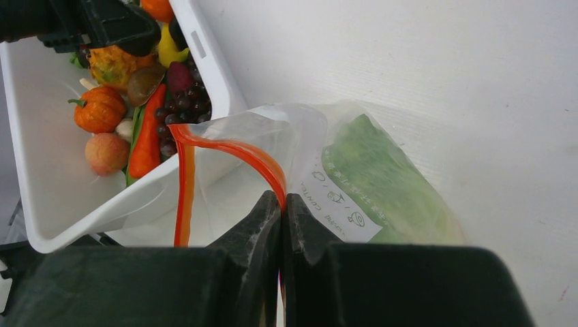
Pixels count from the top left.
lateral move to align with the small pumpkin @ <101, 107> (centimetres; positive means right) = -29
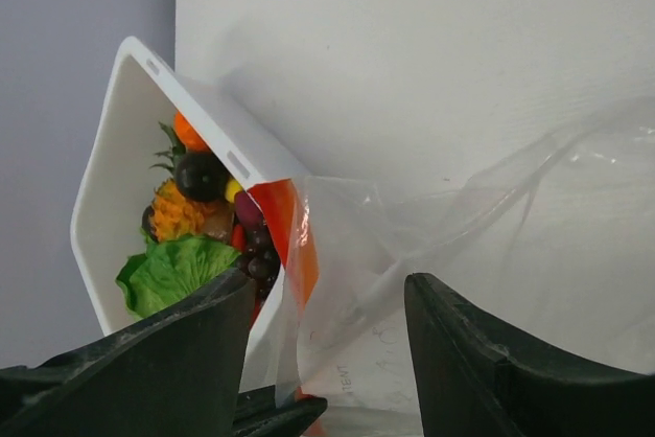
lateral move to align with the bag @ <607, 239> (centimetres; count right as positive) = 19
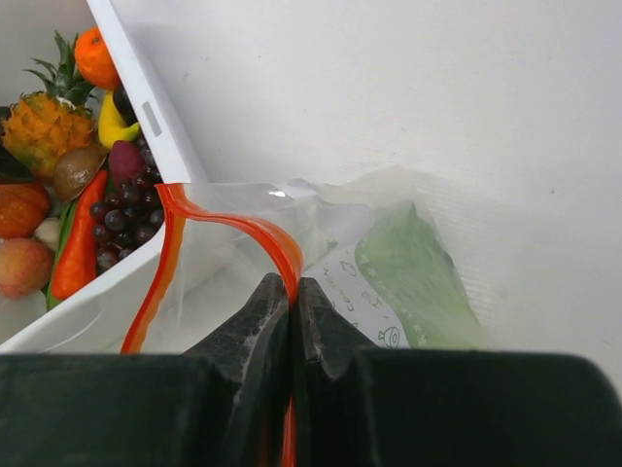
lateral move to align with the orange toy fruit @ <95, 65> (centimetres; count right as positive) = -23
